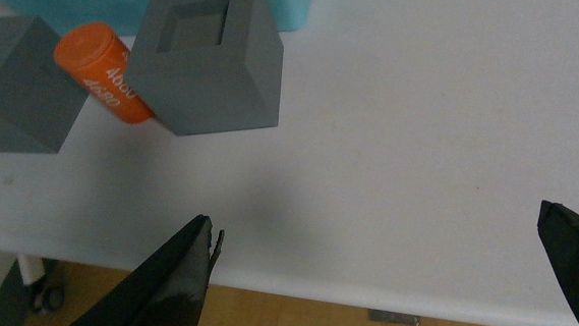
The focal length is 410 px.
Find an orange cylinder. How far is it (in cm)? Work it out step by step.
Pixel: (92, 53)
Edge pixels: (70, 32), (152, 114)
Apparent size = √((152 - 70)² + (114 - 32)²) = 116 px
Actual size ≈ 9.1 cm
Depth = focal length · actual size / apparent size = 410 · 9.1 / 116 = 32.2 cm
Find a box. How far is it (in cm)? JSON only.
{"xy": [205, 66], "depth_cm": 27.3}
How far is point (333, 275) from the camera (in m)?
0.271
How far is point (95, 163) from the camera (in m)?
0.349
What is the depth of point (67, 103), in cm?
37.3
